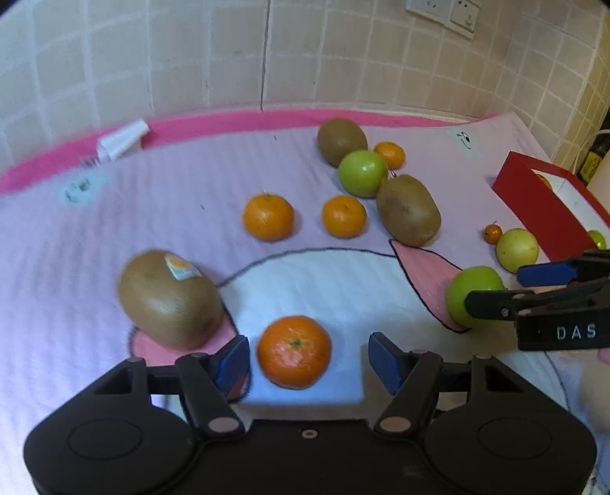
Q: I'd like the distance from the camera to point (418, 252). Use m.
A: roughly 0.245 m
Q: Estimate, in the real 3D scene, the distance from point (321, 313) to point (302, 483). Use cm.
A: roughly 15.3 cm
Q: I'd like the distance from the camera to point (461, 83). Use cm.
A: roughly 45.6 cm
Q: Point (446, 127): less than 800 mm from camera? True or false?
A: true
